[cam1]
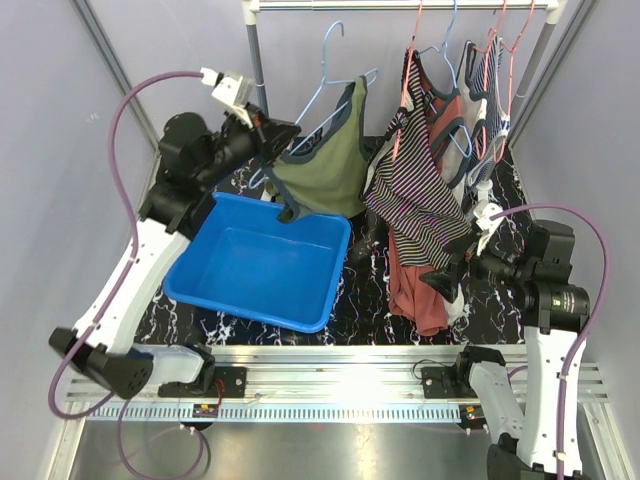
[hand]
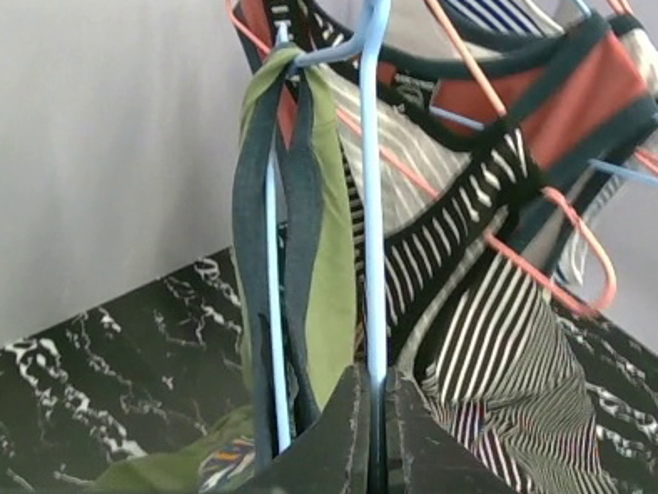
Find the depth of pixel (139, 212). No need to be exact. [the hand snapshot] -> That's 705 mm.
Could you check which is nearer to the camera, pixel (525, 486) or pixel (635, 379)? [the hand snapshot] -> That's pixel (525, 486).
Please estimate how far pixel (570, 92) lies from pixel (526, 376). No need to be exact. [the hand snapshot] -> Around 224 mm, point to point.
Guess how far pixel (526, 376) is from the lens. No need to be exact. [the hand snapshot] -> Somewhere near 500 mm.
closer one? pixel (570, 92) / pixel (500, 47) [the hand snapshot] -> Should be pixel (570, 92).
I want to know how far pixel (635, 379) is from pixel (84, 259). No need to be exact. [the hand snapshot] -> It's about 653 mm.
